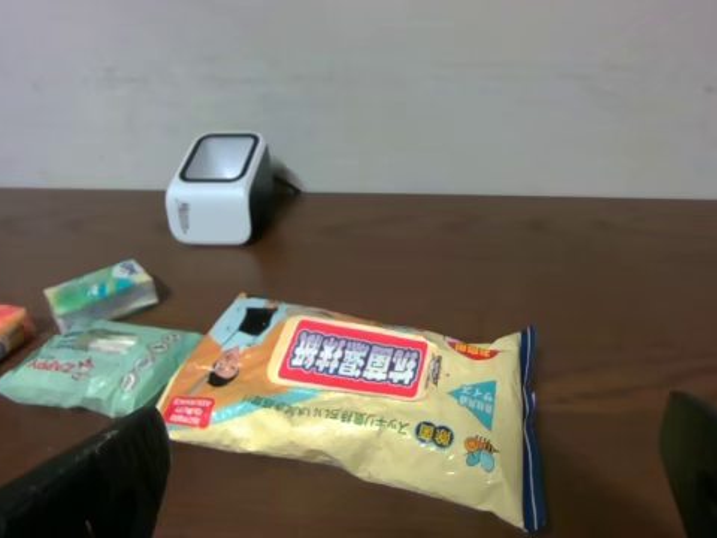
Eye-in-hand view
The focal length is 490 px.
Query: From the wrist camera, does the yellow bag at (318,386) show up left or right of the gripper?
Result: left
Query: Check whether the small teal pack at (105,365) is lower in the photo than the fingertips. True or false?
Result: false
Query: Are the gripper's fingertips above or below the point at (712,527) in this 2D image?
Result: above
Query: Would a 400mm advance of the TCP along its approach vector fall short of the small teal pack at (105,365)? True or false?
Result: false
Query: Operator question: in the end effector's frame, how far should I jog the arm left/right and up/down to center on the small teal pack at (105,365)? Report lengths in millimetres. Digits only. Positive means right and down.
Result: [-191, 114]
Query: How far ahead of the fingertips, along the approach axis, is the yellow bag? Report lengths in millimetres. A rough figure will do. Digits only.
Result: 147
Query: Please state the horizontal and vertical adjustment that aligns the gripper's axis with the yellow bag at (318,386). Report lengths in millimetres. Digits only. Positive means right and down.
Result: [-47, 102]
